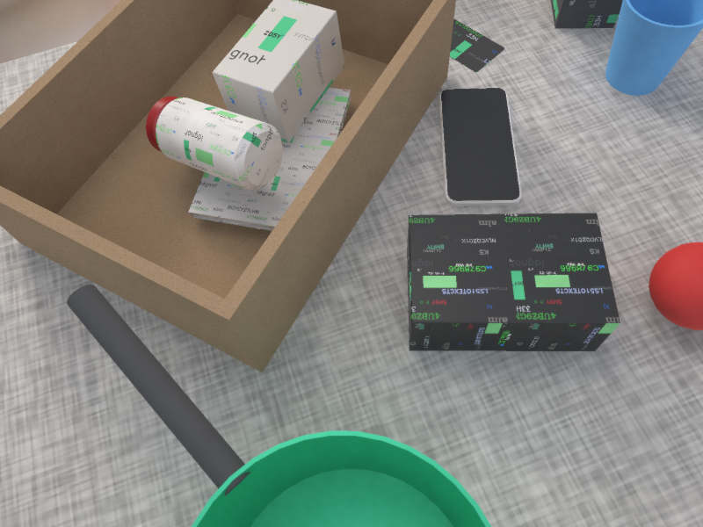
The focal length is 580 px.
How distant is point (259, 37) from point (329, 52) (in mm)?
72

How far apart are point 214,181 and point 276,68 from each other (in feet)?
0.416

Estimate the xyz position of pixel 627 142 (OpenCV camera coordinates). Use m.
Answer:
(0.293, -0.128, 0.610)

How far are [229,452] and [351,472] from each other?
0.130 meters

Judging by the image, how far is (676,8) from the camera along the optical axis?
23.80 inches

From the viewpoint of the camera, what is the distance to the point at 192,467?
1.564ft

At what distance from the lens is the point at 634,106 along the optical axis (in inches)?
24.90

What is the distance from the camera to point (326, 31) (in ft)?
1.877

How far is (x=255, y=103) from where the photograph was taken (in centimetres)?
55.9

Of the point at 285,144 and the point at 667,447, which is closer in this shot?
the point at 667,447

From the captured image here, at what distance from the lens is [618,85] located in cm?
63.9

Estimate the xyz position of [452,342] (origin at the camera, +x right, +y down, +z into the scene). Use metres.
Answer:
(0.087, 0.068, 0.493)

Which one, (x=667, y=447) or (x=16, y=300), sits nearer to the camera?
(x=667, y=447)

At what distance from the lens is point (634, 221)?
1.848 feet

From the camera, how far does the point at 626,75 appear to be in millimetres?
621

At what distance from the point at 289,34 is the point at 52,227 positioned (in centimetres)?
28.5

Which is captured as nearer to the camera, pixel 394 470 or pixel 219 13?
pixel 394 470
